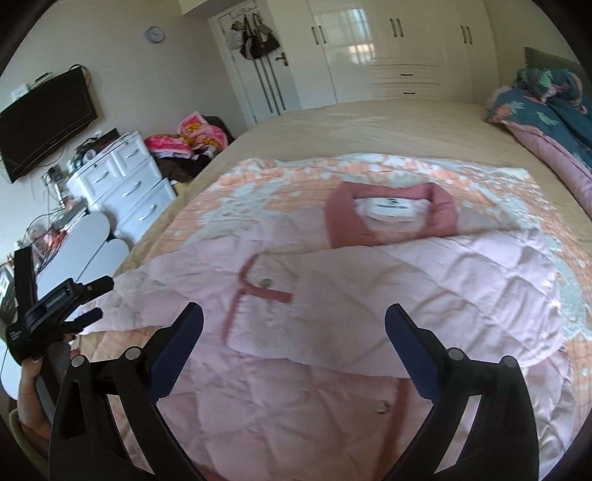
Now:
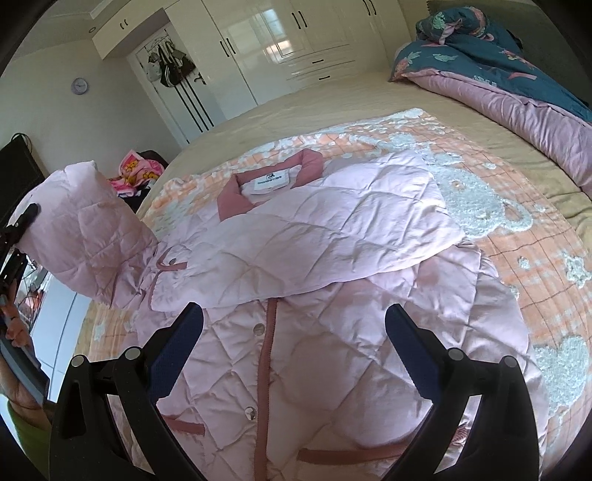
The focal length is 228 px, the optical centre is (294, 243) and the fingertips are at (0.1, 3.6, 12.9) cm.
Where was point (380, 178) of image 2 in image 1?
[525, 263]
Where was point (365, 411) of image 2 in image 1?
out of view
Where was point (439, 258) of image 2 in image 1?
[548, 361]
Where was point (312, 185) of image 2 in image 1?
[459, 243]
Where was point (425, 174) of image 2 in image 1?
[553, 270]
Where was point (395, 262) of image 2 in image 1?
[525, 362]
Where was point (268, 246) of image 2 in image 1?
[419, 313]
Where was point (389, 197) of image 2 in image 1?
[532, 290]
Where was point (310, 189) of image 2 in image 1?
[457, 248]
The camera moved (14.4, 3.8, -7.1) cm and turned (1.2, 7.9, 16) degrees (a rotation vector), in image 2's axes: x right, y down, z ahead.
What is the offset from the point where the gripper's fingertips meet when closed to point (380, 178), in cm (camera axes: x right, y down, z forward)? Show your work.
Same point in image 1: (525, 263)
Lens distortion: too large to triangulate
Depth by eye ≈ 28.0 cm
Right of the camera ≈ 11.5 cm
Down from the camera ≈ -8.6 cm
From the fingertips = (right, down, depth) - fingertips = (11.5, -8.6, 28.0) - (0.1, 3.6, 12.9) = (11.4, -12.2, 15.1) cm
Between the fingers? no
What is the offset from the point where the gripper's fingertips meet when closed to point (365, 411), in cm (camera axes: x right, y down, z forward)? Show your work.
Same point in image 1: out of view, so can't triangulate
Depth by eye ≈ 14.2 cm
Right of the camera ≈ 5.8 cm
Down from the camera ≈ 13.9 cm
From the fingertips = (right, down, depth) - fingertips = (5.8, 13.9, 14.2) - (0.1, 3.6, 12.9) = (5.7, 10.3, 1.3) cm
Between the fingers? no
